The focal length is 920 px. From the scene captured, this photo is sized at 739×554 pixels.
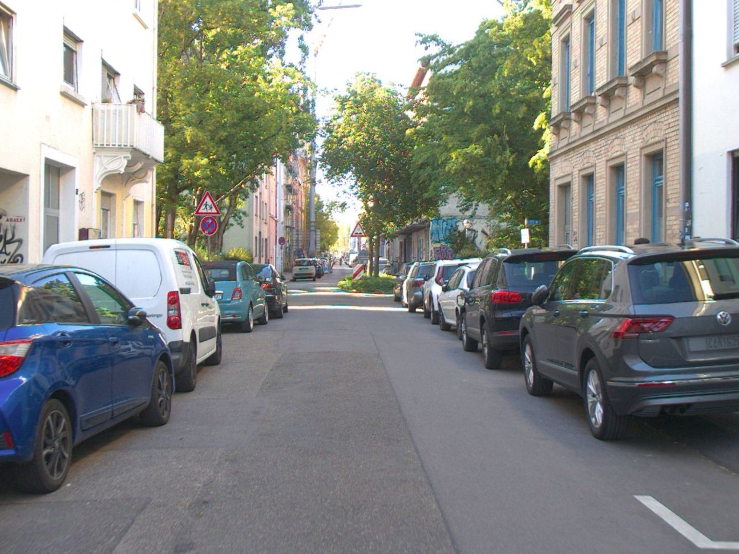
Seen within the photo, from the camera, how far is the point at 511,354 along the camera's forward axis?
1340 centimetres

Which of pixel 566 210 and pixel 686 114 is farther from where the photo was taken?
pixel 566 210

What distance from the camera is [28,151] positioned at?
17546 mm

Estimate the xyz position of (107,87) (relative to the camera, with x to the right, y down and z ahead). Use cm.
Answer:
(-679, -467, 2374)

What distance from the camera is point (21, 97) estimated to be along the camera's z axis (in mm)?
17149

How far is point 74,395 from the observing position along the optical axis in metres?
6.19

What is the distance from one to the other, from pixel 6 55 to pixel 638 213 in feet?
41.0

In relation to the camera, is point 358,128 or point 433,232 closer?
point 358,128

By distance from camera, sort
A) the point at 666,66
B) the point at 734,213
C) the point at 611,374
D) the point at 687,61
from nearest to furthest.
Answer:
1. the point at 611,374
2. the point at 734,213
3. the point at 687,61
4. the point at 666,66

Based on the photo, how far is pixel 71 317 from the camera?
6.91m

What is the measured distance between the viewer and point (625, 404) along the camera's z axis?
7.66 metres

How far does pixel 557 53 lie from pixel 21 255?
50.0 ft

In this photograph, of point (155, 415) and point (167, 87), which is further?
point (167, 87)

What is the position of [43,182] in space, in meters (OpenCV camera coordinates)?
(-6.54, -1.80, 18.43)

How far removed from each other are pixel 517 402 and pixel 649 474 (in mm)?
3507

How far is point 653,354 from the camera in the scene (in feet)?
24.9

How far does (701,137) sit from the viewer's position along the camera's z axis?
49.9ft

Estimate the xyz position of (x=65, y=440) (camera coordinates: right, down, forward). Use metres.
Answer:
(-2.01, 1.03, 6.14)

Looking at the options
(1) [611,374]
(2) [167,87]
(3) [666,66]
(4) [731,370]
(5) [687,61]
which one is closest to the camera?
(4) [731,370]

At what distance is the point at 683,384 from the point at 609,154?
13.8 m

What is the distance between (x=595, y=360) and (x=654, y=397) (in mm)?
1088

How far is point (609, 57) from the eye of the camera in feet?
67.1

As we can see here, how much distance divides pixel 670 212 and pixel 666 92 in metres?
2.09
